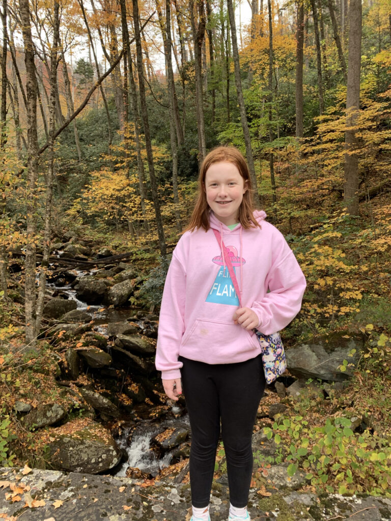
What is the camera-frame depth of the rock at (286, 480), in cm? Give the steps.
Edge pixels: (265, 475), (305, 477)
Physical size parallel to the image plane ≈ 33.3 cm
Size in pixels = √((305 - 265)² + (477 - 475)²) = 40 px
Focal length ≈ 300 px
Depth = focal length × physical size / size in pixels = 300 × 33.3 / 40 = 249.8 cm
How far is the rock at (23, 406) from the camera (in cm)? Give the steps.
Edge pixels: (14, 407), (31, 407)
Physical size parallel to the image plane ≈ 22.3 cm
Size in pixels = 31 - 14 = 17 px
Depth = focal length × physical size / size in pixels = 300 × 22.3 / 17 = 393.5 cm
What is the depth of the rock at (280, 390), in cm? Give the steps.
Edge pixels: (277, 381), (283, 398)
Physical size parallel to the image plane ≈ 29.9 cm
Size in pixels = √((283 - 277)² + (398 - 381)²) = 18 px
Depth = focal length × physical size / size in pixels = 300 × 29.9 / 18 = 498.3 cm
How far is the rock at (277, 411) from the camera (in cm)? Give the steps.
Edge pixels: (268, 417), (286, 406)
Physical size parallel to the image plane ≈ 31.0 cm
Size in pixels = √((286 - 268)² + (417 - 406)²) = 21 px
Depth = focal length × physical size / size in pixels = 300 × 31.0 / 21 = 442.9 cm
